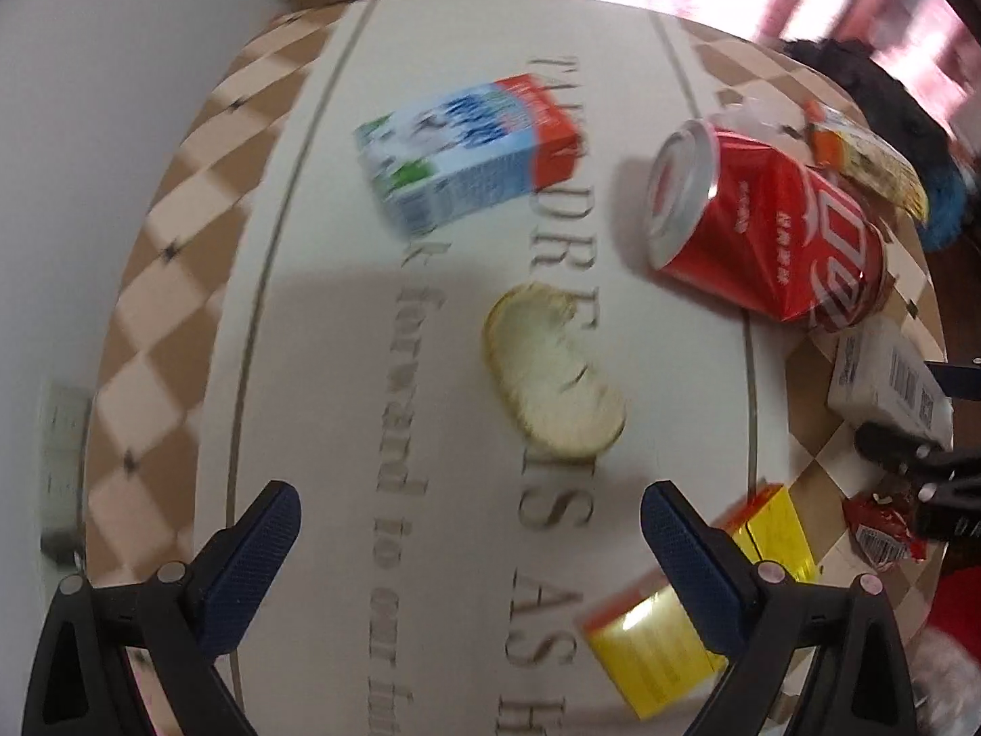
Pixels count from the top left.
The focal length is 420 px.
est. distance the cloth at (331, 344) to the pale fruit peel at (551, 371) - 9 cm.
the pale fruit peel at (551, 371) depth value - 16 cm.
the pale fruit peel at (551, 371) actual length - 7 cm.
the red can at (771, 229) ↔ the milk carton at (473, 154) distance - 12 cm.
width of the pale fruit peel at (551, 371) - 4 cm.
